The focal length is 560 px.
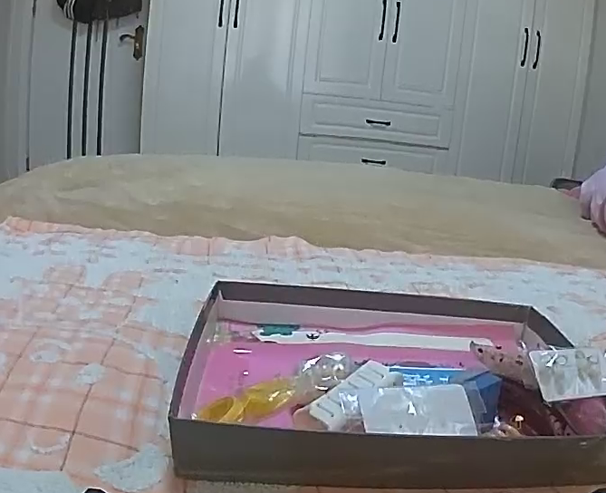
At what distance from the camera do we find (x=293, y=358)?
44.0cm

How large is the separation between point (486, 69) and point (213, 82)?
141.0 cm

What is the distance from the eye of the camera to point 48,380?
1.201 feet

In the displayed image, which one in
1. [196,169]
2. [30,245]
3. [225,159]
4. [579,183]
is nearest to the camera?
[30,245]

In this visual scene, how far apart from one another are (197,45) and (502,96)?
1.593 m

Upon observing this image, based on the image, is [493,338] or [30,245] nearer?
[493,338]

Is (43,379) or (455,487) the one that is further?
(43,379)

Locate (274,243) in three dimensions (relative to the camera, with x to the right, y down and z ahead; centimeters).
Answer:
(-3.7, -0.5, 74.4)

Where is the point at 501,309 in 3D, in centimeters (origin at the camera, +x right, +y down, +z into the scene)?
(18.8, 5.6, 50.6)

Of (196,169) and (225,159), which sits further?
(225,159)

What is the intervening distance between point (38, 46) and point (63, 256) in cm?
301.0

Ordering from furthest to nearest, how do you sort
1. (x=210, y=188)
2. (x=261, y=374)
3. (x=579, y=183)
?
(x=579, y=183), (x=210, y=188), (x=261, y=374)

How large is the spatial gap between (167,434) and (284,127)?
8.389 ft

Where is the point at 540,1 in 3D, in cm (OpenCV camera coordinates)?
(125.6, -141.0, 268.8)

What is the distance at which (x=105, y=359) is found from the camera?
0.403 m

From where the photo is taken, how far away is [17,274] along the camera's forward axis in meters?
0.565

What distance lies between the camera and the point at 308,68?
271.2 centimetres

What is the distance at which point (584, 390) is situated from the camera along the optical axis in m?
0.339

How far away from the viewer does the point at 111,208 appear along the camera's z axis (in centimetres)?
92.2

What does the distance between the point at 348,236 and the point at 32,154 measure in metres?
2.993

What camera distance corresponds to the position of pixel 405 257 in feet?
2.419

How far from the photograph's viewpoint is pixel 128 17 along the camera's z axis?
299.2cm

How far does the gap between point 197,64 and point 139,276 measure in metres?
2.295
